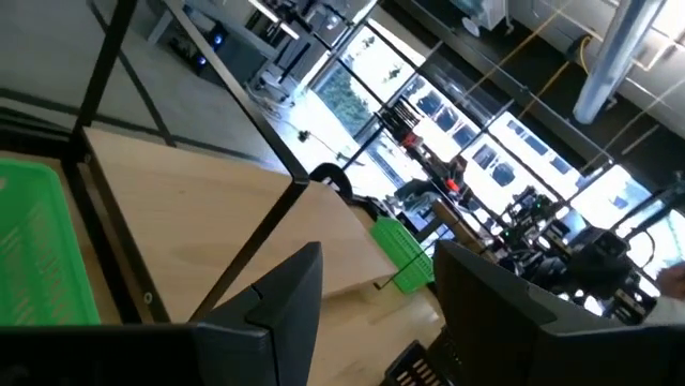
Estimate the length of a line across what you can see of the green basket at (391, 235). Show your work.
True size ≈ 13.8 cm
Edges: (387, 218), (420, 286)
Size in the image = √((420 − 387)² + (286 − 218)²) = 76 px
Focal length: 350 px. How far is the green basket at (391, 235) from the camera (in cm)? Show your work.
Depth = focal length × true size ÷ size in the image = 350 × 13.8 ÷ 76 = 63.6 cm
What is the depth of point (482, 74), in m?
3.512
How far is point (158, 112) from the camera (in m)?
2.202
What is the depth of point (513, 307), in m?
0.065
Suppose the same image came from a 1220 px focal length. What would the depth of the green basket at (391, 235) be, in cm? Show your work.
Depth = focal length × true size ÷ size in the image = 1220 × 13.8 ÷ 76 = 221.5 cm
